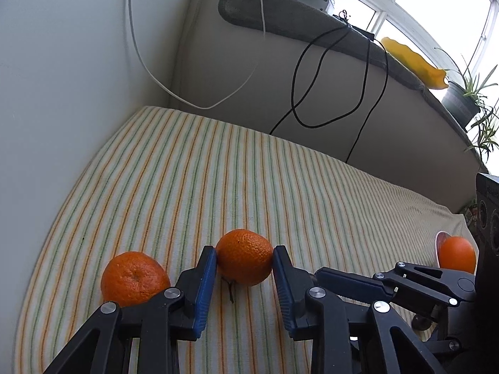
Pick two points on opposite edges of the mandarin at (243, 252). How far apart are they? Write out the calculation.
Real span: about 3.3 cm
Endpoints: (241, 284), (245, 229)
Apparent span = sqrt((245 - 241)^2 + (284 - 229)^2) = 55 px
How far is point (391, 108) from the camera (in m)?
0.347
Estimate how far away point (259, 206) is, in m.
0.182
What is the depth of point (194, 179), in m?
0.179
